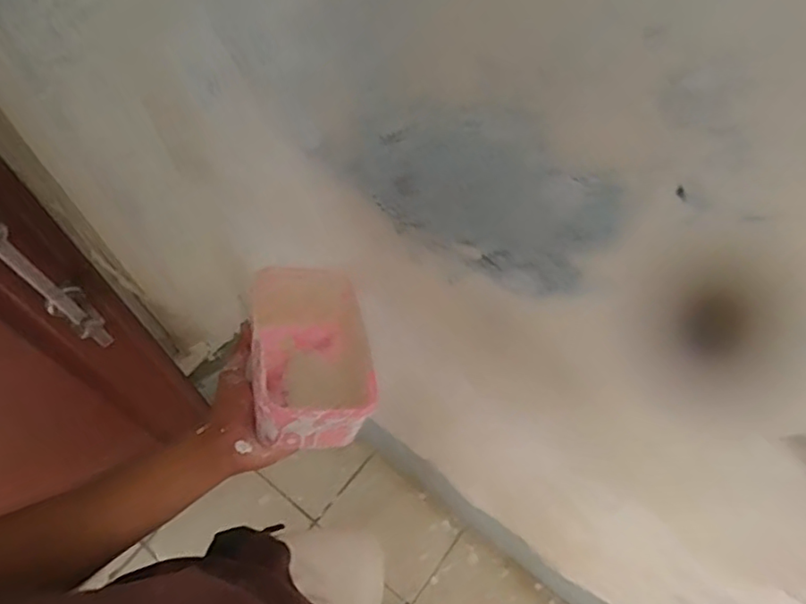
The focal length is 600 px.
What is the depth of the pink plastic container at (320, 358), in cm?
60.6
